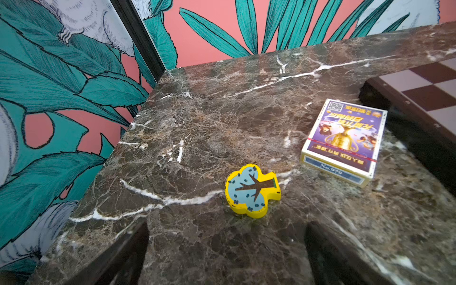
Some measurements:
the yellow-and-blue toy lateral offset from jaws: Right: 0.029 metres.
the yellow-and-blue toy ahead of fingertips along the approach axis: 0.060 metres.
